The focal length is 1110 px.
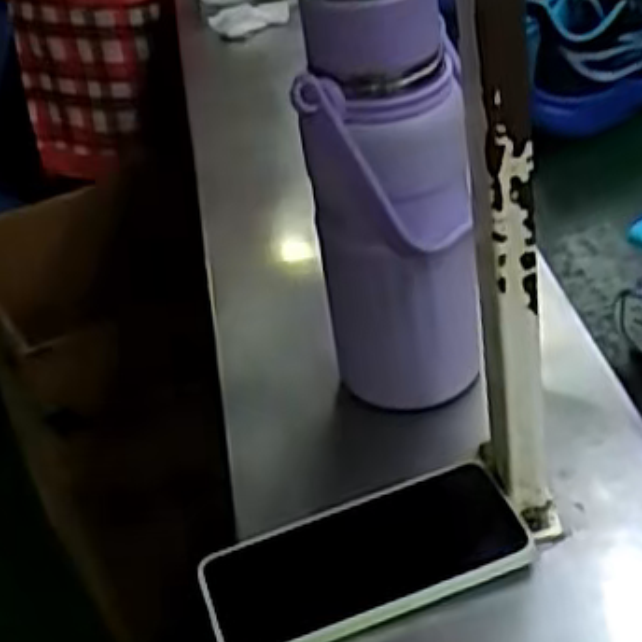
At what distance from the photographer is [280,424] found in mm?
727

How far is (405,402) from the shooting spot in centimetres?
67.0

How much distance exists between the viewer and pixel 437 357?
2.114 ft

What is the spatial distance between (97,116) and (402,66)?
0.895 metres

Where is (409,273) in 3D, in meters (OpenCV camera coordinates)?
(0.048, -0.025, 0.595)

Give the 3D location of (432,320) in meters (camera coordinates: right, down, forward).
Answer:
(0.063, -0.001, 0.625)

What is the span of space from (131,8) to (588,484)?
94.4cm

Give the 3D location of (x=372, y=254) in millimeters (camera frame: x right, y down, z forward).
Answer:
(27, -35, 585)

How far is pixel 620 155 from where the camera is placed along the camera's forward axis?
999 millimetres

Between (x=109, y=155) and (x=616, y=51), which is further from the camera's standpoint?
(x=109, y=155)

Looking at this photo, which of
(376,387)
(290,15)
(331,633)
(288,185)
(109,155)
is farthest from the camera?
(109,155)

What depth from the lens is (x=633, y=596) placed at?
533 millimetres

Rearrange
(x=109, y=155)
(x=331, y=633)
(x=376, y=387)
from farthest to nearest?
1. (x=109, y=155)
2. (x=376, y=387)
3. (x=331, y=633)

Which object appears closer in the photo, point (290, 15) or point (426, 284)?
point (426, 284)

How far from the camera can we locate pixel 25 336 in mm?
1144

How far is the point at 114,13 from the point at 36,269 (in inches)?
14.11

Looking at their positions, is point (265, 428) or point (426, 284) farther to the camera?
point (265, 428)

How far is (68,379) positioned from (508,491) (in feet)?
2.289

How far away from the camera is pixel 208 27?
4.169 feet

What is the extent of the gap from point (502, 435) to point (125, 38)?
0.872 m

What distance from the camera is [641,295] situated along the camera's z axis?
2.271 ft

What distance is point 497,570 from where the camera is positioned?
554 mm

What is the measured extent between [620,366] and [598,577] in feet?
0.710
